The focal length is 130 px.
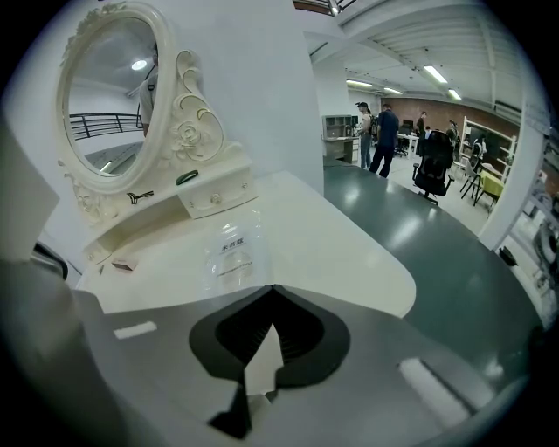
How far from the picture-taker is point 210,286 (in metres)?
0.15

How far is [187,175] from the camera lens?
0.24 metres

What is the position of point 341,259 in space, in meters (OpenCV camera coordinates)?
(0.078, 0.048, 0.146)

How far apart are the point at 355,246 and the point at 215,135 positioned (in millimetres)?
389

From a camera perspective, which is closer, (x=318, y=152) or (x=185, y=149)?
(x=185, y=149)

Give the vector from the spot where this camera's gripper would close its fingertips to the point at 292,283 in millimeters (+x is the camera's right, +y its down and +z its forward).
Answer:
(25, 17, 30)

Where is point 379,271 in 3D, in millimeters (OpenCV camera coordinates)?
(116, 58, 120)

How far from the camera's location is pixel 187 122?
0.814ft

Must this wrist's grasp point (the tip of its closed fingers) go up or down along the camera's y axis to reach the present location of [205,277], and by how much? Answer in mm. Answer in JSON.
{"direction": "down", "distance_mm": 26}

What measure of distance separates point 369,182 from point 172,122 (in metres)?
2.55

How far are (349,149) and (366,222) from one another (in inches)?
107.70

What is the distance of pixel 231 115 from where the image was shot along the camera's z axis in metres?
0.30

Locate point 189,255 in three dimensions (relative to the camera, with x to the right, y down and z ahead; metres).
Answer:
(-0.149, 0.061, 0.201)

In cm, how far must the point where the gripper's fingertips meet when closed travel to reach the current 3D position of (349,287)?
8.6

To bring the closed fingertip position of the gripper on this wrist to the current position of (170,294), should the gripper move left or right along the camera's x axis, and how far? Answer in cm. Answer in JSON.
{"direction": "left", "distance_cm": 14.5}

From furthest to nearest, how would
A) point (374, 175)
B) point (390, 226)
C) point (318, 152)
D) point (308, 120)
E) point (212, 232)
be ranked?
1. point (374, 175)
2. point (390, 226)
3. point (318, 152)
4. point (308, 120)
5. point (212, 232)

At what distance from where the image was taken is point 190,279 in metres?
0.16

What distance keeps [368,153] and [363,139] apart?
0.33m

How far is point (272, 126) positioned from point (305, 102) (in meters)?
0.14

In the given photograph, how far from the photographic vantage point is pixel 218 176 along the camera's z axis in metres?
0.24

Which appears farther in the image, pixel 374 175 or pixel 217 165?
pixel 374 175

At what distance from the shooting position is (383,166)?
202.0cm

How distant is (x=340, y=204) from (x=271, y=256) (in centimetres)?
165.5

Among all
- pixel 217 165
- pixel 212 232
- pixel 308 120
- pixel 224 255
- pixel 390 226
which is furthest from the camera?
pixel 390 226

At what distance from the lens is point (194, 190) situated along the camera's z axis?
249 millimetres

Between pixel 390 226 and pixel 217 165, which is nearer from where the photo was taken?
pixel 217 165

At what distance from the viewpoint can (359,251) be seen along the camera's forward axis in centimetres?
14.8
